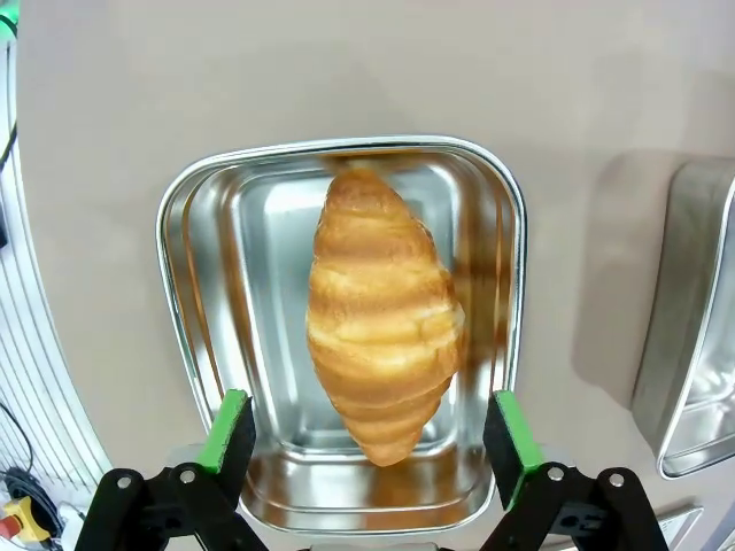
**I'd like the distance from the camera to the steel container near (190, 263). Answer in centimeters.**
15.0 cm

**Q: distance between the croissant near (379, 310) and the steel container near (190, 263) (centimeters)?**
7.5 cm

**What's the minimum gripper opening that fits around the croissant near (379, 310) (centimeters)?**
6.4 cm

